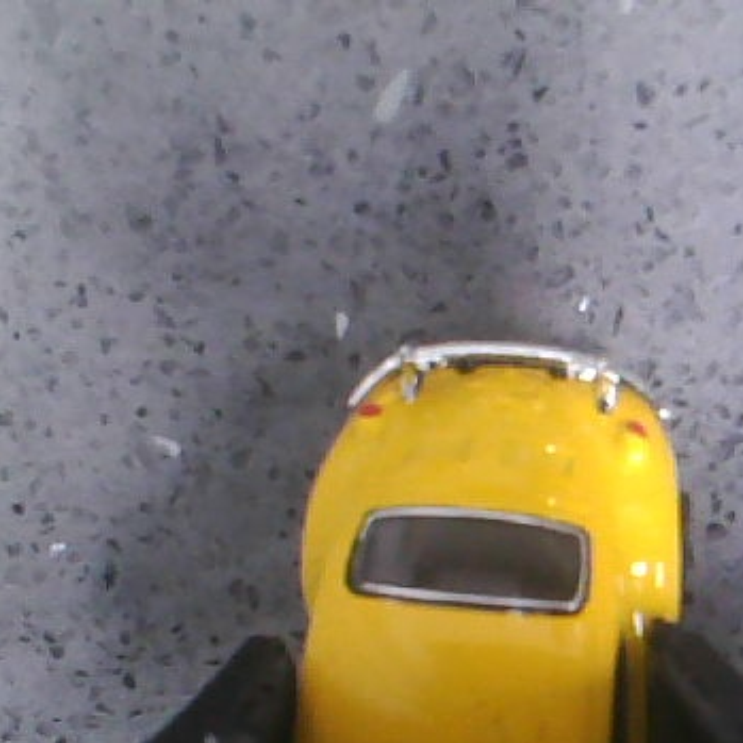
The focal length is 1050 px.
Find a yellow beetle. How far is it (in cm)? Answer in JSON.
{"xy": [492, 563], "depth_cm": 10.5}
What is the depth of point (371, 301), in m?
0.143
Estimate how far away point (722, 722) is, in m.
0.095
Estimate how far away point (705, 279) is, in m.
0.135
